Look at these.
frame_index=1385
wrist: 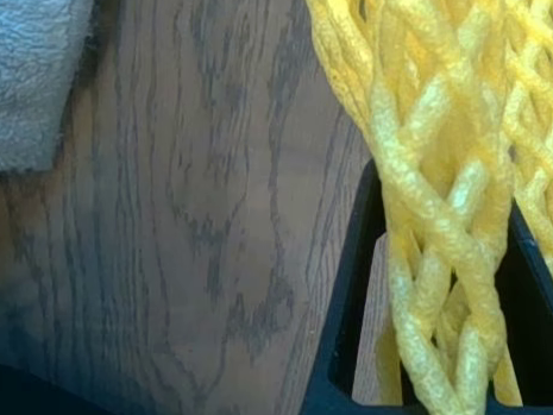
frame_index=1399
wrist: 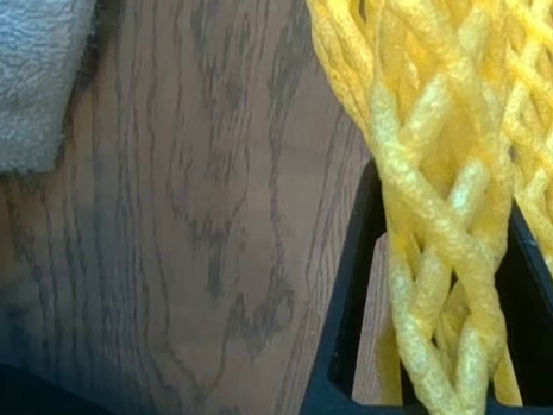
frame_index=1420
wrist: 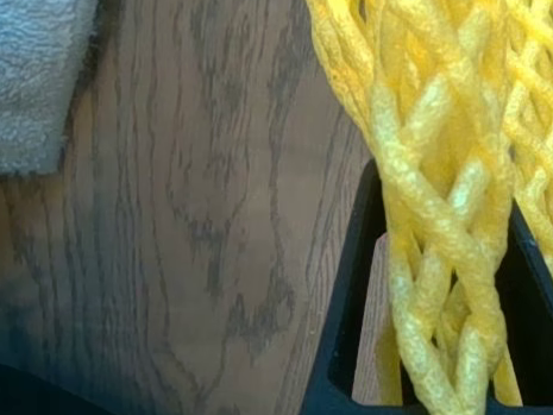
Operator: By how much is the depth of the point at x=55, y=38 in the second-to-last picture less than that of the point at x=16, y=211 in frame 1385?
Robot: 3.4 inches
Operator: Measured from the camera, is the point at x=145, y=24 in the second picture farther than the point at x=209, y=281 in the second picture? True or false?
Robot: false
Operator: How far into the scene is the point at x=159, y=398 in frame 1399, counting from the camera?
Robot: 21.6 inches
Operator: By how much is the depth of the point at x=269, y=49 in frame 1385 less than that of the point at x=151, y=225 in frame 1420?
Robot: 2.7 inches
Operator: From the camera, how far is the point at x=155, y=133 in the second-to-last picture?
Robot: 17.7 inches
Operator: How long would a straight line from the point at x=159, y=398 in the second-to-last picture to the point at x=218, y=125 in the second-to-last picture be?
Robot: 8.5 inches
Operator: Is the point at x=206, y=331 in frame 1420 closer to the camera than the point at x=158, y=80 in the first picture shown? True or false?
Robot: false
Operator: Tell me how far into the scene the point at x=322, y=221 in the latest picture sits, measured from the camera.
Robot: 18.1 inches
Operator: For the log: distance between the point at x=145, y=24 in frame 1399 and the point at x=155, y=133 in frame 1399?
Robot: 2.5 inches
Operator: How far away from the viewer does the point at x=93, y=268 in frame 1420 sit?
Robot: 19.8 inches
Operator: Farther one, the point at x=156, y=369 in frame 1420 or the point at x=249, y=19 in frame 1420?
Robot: the point at x=156, y=369 in frame 1420
